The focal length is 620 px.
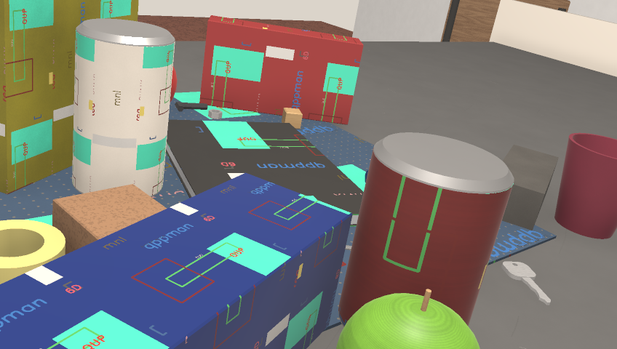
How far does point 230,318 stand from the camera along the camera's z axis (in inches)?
9.31

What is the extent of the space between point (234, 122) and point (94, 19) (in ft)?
0.711

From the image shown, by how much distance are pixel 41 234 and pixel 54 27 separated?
0.158m

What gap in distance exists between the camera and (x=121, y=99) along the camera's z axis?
1.359ft

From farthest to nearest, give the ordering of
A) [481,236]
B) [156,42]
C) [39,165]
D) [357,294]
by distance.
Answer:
[39,165]
[156,42]
[357,294]
[481,236]

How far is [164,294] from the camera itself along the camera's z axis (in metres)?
0.231

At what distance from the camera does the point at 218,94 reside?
69.9 centimetres

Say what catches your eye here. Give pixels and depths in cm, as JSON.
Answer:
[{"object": "hex key", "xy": [190, 106], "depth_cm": 67.8}, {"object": "cup", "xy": [588, 186], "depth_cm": 52.4}, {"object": "can", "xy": [121, 105], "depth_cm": 41.6}, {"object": "block", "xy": [527, 185], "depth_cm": 52.9}]

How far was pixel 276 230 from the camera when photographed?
293mm

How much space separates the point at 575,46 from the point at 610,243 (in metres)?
1.110

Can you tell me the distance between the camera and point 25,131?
43.3 cm

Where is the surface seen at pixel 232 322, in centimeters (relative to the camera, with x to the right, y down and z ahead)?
(-2.9, 5.7, 23.9)

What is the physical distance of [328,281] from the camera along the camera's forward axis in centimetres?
32.7

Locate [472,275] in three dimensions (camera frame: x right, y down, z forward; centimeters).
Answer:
(8.4, 5.2, 31.6)

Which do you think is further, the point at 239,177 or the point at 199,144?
the point at 199,144

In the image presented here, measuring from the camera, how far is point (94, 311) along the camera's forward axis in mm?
215

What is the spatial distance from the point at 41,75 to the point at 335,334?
27.1 centimetres

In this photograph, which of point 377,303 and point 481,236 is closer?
point 377,303
